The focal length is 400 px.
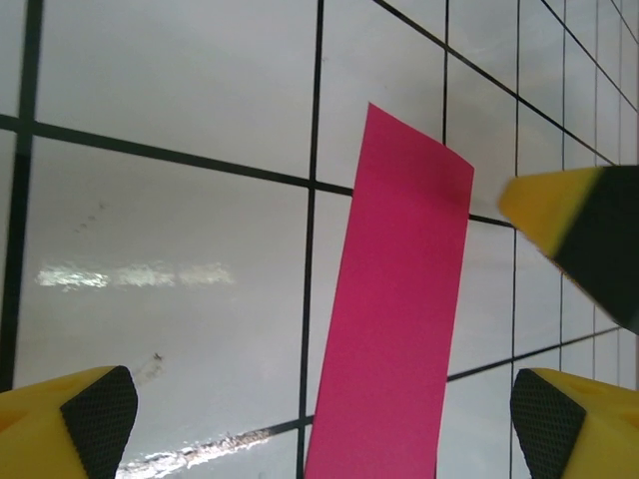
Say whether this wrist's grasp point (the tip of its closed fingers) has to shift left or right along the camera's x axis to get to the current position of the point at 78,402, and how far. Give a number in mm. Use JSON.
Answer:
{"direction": "left", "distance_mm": 47}

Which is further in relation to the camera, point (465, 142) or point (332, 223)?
point (465, 142)

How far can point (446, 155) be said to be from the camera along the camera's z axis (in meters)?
0.237

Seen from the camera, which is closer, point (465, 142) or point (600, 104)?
point (465, 142)

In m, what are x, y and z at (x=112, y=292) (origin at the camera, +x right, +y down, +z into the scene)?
(-0.062, 0.015, 0.118)

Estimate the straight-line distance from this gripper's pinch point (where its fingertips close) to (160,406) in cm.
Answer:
6.5

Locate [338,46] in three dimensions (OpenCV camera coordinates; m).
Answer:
(0.010, -0.090, 0.180)

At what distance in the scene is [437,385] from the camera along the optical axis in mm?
229

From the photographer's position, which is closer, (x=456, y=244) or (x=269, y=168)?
(x=269, y=168)

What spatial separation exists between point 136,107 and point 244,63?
1.80 inches

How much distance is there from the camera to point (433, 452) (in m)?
0.226

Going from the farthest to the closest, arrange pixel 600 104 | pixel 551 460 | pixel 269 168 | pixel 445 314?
pixel 600 104, pixel 445 314, pixel 269 168, pixel 551 460

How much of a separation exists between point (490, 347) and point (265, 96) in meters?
0.224

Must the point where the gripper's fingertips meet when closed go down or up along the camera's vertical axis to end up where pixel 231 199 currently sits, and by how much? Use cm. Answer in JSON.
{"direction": "up", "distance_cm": 5.0}

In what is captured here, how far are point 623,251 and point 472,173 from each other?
0.441ft

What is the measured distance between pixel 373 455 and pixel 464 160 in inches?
7.07

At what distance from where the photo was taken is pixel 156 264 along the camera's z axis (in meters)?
0.127

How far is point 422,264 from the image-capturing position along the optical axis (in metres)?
0.220

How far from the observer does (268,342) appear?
0.505ft

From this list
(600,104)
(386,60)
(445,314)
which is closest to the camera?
(386,60)

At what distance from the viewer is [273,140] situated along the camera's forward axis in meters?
0.156

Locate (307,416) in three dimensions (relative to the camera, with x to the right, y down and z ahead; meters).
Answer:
(-0.005, 0.074, 0.166)

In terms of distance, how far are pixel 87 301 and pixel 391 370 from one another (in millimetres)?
146

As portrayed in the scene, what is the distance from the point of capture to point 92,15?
0.378 ft

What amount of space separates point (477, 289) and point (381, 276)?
97 millimetres

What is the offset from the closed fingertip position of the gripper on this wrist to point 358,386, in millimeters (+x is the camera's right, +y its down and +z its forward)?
(18, 34, 92)

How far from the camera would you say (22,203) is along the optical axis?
0.342 feet
